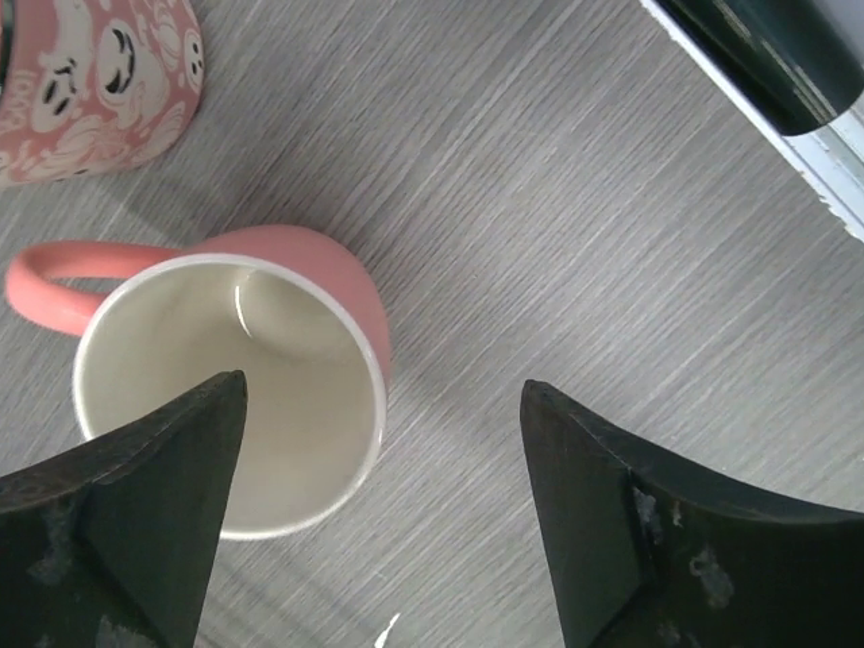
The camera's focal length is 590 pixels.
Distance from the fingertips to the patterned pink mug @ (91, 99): 10.4 cm.
